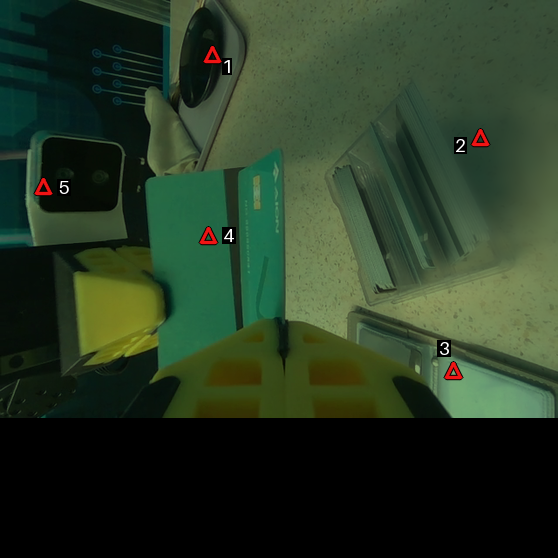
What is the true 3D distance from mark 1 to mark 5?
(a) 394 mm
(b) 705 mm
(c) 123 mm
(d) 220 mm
a
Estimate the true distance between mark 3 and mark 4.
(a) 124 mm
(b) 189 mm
b
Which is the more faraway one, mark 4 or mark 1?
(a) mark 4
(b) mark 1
b
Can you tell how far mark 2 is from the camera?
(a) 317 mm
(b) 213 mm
b
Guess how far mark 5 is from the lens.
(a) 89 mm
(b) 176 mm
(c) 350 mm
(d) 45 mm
b
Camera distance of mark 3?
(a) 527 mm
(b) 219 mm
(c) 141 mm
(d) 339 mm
b
